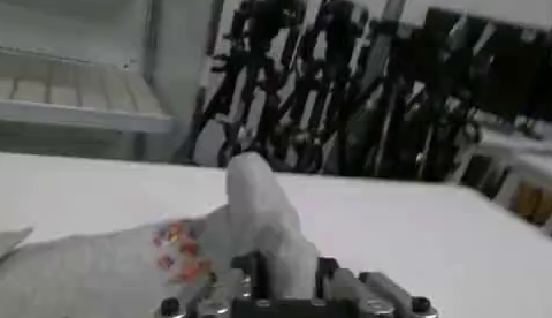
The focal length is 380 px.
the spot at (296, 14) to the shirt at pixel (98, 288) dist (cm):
80.3
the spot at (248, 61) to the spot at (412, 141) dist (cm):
76.0
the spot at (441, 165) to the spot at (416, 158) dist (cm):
20.5
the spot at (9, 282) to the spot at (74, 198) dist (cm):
14.1
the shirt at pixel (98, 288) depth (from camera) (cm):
24.7
